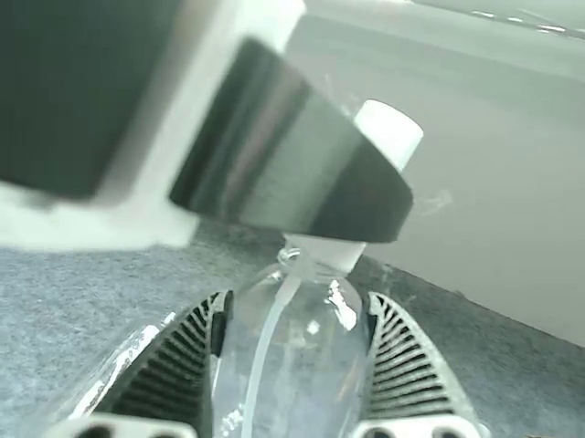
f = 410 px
Is pixel (242,96) nearer to the point the photo was taken from than pixel (31,253)? Answer: Yep
Tell me how far into the scene pixel (335,42) sits, measured from the camera. Answer: About 45 cm
depth of pixel (187,348) Answer: About 10 cm
I'd like the distance from the camera to pixel (403,296). Answer: About 43 cm
camera to pixel (487,310) distance pls Answer: About 45 cm
For this image, determine the depth of pixel (55,293). Answer: About 32 cm
